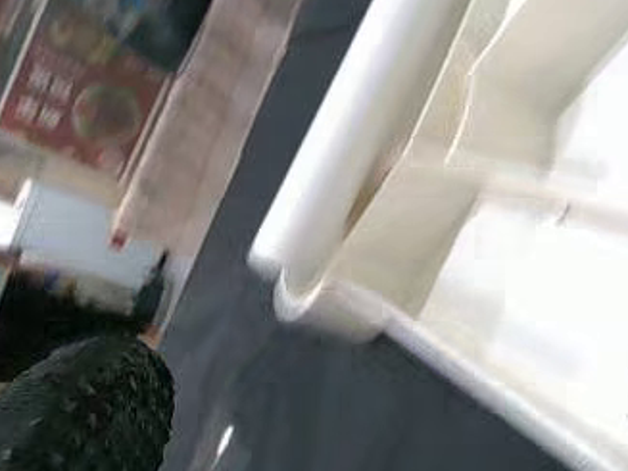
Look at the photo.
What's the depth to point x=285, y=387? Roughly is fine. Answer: 310 millimeters.
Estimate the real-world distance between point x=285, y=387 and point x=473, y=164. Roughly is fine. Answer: 128 millimeters.
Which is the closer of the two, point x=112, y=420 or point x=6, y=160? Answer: Point x=112, y=420.
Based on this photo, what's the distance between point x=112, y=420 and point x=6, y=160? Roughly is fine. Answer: 1007 millimeters.
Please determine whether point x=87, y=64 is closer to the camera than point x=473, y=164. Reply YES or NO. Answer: NO.
